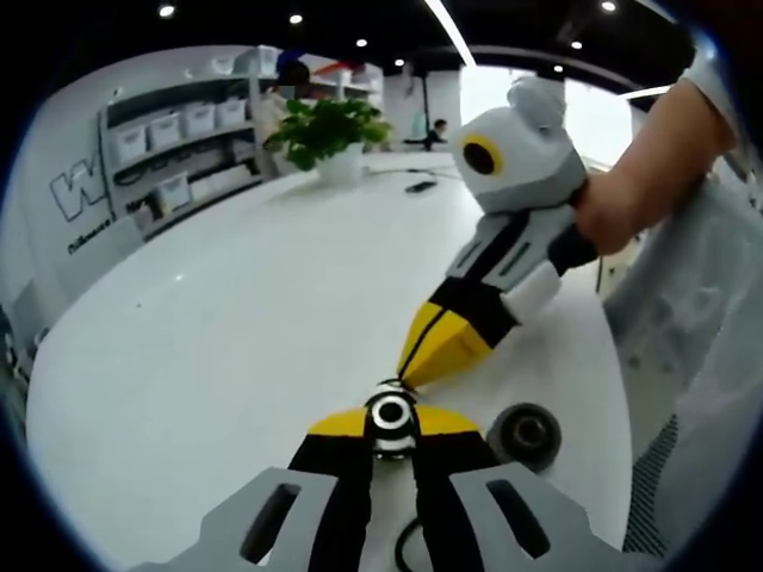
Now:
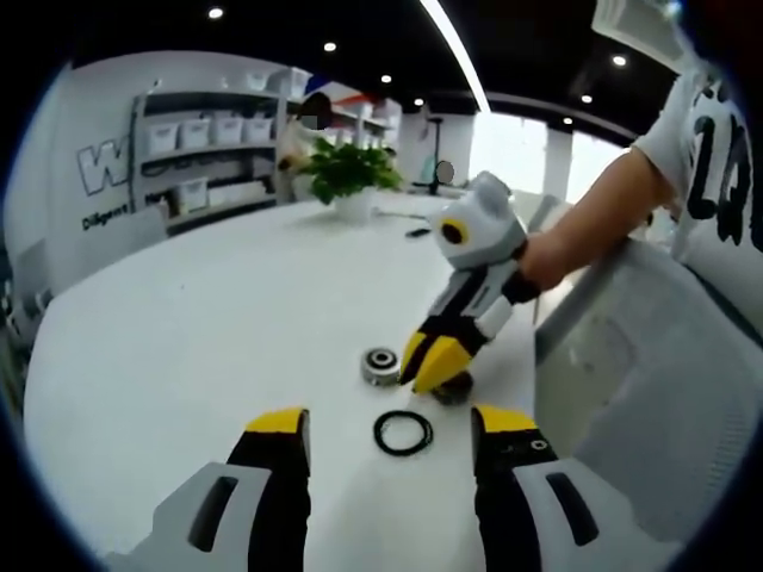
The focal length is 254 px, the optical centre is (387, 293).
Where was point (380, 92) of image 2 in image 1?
[358, 57]
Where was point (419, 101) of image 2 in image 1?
[399, 62]
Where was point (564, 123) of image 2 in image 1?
[555, 71]
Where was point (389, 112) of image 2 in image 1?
[369, 76]
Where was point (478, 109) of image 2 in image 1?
[463, 63]
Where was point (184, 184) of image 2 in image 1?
[162, 184]
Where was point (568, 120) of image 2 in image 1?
[558, 68]
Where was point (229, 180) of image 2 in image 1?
[211, 170]
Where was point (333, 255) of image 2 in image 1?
[316, 227]
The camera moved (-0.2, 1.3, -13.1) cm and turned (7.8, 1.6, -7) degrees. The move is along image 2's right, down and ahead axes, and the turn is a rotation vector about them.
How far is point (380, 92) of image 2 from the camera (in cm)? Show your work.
Match in image 1: (358, 57)
Lens distortion: too large to triangulate
Estimated depth: about 350.3 cm
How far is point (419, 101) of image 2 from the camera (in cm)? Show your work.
Match in image 1: (399, 62)
Lens distortion: too large to triangulate
Estimated depth: about 409.6 cm
